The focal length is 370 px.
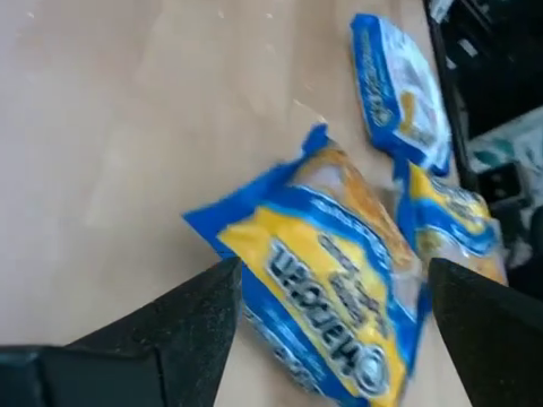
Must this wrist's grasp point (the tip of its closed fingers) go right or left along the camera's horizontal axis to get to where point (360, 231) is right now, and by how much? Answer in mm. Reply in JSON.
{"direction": "right", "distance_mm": 27}

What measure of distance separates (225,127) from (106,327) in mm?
165

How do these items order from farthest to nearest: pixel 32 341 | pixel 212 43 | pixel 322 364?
pixel 212 43 > pixel 322 364 > pixel 32 341

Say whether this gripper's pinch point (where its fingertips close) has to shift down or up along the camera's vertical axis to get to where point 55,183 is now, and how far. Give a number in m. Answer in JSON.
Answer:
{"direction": "up", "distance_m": 0.028}

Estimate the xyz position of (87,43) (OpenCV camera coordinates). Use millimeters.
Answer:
(-89, -78, 184)

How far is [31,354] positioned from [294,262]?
0.124m

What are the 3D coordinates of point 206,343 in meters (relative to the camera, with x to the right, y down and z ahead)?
(-0.014, 0.030, 0.079)

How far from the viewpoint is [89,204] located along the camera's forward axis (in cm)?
15.8

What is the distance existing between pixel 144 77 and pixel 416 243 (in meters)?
0.200

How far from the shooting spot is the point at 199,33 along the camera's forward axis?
9.16 inches

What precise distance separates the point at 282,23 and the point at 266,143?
121 millimetres

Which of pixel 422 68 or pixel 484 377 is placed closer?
pixel 484 377

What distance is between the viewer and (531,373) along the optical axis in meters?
0.061

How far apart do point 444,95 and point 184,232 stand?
1.336ft

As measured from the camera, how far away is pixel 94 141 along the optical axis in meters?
0.169

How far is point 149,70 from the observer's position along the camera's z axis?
200 millimetres

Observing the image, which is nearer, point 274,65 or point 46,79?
point 46,79

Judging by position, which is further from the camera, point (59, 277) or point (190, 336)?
point (59, 277)

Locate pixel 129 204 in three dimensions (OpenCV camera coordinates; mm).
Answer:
(-63, 0, 168)

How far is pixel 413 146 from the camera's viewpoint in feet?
0.977

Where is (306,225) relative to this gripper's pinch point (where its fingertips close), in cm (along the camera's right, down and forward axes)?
(-0.3, -1.0, 5.5)

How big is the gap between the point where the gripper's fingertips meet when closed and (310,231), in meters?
0.056

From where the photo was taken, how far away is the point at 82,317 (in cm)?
14.1

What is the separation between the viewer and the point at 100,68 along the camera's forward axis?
0.184m

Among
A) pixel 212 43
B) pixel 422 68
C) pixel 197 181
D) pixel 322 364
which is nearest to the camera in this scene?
pixel 322 364

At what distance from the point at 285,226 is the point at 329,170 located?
0.048 meters

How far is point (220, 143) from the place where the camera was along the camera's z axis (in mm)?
210
